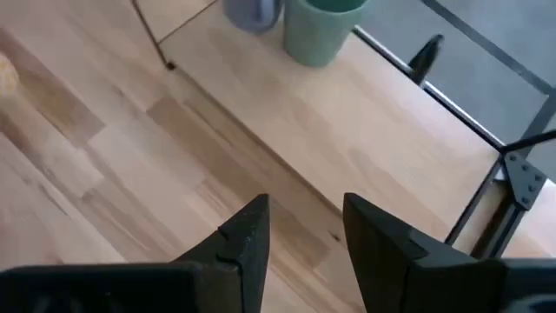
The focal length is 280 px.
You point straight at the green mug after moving 2.7 cm to the right and 8.3 cm up.
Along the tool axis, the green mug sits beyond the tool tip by 20.3 cm.
